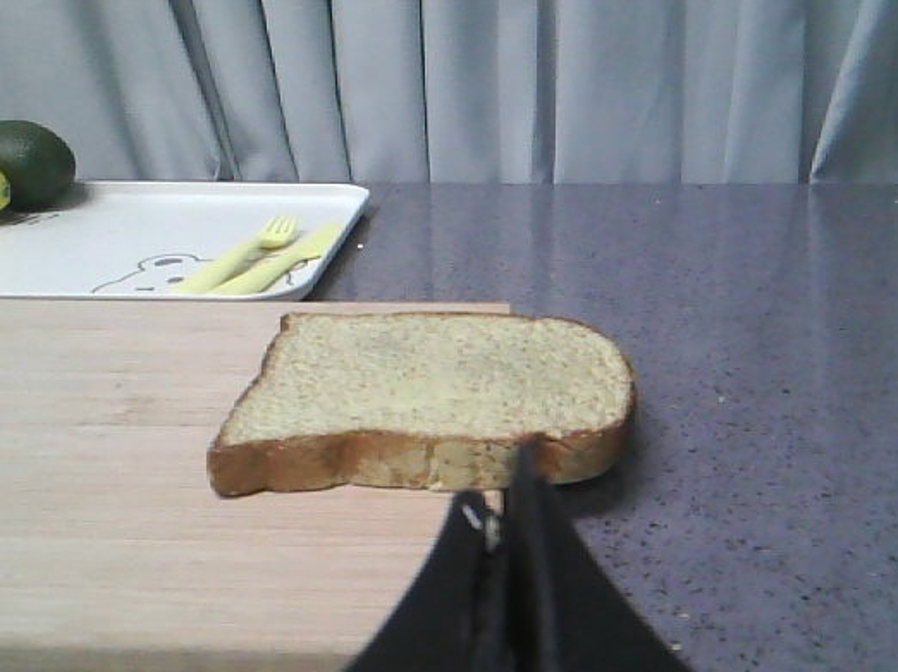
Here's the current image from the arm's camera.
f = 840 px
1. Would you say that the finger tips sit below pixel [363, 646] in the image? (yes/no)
No.
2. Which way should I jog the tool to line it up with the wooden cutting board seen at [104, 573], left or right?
That's left.
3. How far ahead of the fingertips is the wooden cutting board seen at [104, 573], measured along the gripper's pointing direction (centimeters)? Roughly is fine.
Around 10cm forward.
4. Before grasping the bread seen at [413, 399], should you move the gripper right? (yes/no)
No
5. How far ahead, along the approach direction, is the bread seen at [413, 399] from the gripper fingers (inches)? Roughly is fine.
Around 7in forward.
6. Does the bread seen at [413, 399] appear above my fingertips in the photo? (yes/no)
Yes.
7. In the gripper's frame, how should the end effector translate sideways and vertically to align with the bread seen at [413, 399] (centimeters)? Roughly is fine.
Shift 3cm left and 6cm down.
